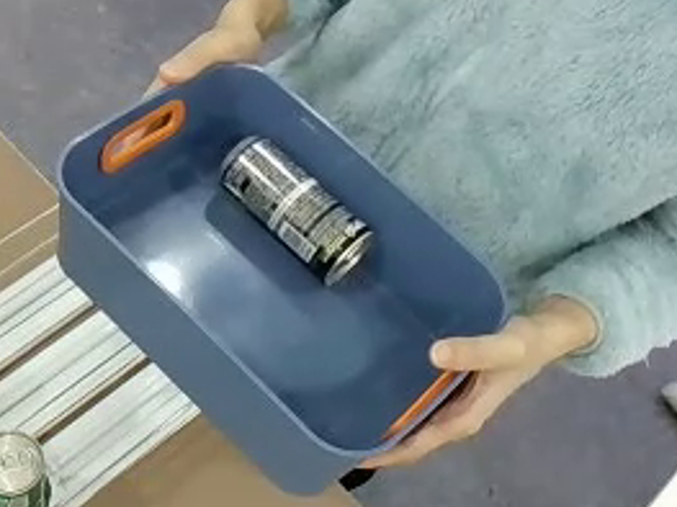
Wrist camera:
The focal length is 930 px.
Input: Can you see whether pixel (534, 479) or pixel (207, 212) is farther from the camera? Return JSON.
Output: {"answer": "pixel (534, 479)"}
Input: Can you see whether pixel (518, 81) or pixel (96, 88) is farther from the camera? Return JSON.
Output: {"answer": "pixel (96, 88)"}
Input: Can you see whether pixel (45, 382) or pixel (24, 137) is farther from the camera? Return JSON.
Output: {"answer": "pixel (24, 137)"}
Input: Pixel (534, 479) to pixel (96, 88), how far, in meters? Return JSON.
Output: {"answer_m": 1.35}
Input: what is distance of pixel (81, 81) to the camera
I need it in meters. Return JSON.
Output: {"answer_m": 2.15}
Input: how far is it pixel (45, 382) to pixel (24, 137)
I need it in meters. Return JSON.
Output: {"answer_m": 1.35}
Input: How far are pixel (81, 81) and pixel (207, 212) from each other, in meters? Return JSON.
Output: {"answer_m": 1.56}
